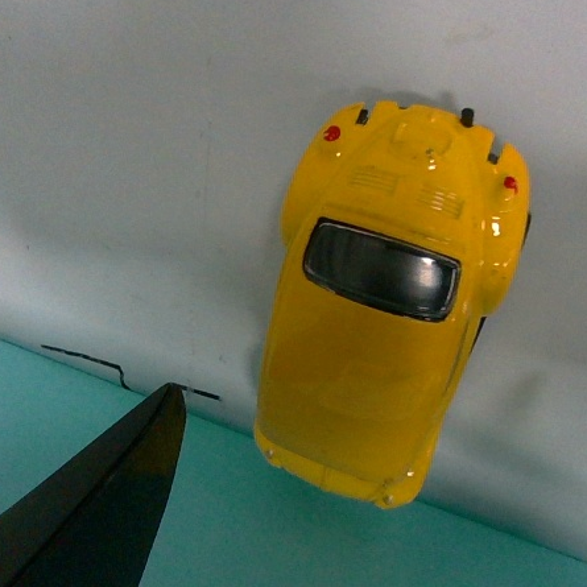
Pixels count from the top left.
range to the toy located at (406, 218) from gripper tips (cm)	3.4
